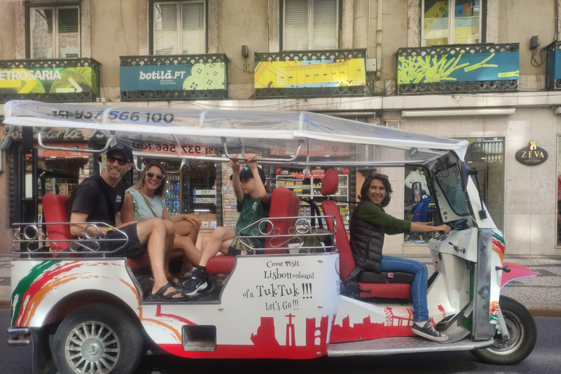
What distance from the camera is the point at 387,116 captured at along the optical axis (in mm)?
11422

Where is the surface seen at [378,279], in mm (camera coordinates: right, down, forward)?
(929, 873, 4172)

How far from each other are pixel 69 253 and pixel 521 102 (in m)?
10.9

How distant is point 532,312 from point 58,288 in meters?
6.29

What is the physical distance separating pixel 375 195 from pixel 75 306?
2.98 m

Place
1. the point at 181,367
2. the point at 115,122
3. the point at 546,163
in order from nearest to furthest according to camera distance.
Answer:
the point at 115,122
the point at 181,367
the point at 546,163

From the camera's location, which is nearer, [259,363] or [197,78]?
[259,363]

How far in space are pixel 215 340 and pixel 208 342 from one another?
13cm

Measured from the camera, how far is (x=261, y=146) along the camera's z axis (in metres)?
4.91

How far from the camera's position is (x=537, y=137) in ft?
36.6

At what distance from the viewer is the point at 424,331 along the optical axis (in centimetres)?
395

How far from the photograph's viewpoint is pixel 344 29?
11688mm

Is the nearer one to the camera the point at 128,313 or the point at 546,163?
the point at 128,313

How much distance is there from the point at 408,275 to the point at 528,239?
28.4 feet

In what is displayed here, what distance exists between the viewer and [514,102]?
1095 centimetres

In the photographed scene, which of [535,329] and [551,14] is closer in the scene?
[535,329]

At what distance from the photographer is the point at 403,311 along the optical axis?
13.3ft

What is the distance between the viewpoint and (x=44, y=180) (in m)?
10.2

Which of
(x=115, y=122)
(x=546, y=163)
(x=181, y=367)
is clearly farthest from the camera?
(x=546, y=163)

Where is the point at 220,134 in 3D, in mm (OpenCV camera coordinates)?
(-486, -421, 3557)

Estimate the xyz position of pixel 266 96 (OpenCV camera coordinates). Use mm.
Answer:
(-356, -2397, 11633)

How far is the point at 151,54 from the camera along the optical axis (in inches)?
482

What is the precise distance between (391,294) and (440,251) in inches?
27.8
